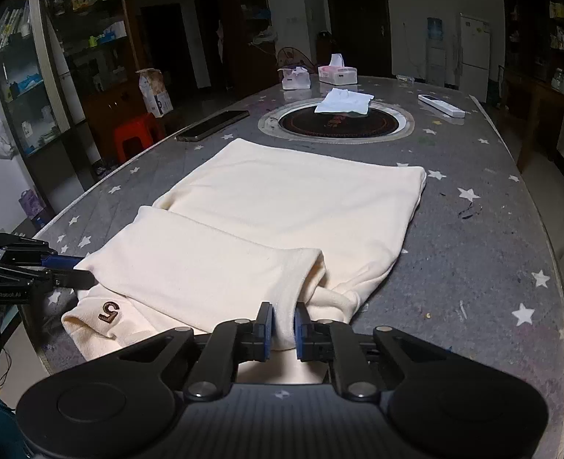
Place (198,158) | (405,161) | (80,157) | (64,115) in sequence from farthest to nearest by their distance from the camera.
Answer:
(80,157), (64,115), (198,158), (405,161)

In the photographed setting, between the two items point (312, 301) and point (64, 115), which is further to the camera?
point (64, 115)

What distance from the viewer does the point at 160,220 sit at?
0.843ft

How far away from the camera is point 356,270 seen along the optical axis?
7.77 inches

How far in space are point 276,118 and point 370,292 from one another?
46.5 cm

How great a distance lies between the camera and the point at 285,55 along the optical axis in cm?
365.5

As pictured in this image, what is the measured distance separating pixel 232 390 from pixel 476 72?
476.4cm

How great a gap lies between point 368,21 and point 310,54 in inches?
52.65

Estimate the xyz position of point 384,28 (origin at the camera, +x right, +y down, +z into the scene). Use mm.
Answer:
(1717, -3428, 3450)

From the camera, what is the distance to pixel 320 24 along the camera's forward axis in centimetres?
357.3

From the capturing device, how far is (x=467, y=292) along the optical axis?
175mm

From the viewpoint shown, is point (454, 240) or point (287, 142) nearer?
point (454, 240)

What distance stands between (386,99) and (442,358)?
2.289 ft

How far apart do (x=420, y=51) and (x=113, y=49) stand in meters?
4.388

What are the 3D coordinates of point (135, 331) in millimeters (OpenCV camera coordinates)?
(-101, 68, 158)

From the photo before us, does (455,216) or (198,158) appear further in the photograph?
(198,158)

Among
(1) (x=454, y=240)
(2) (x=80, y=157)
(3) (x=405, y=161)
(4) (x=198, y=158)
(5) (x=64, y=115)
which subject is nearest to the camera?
(1) (x=454, y=240)

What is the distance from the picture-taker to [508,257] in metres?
0.191

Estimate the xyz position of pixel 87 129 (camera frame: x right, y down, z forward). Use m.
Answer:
(-1.449, -0.773, 1.559)

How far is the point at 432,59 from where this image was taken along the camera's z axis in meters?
3.330

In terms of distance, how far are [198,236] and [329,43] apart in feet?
15.235

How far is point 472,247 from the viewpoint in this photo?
0.208 m

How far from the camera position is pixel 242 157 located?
1.224ft
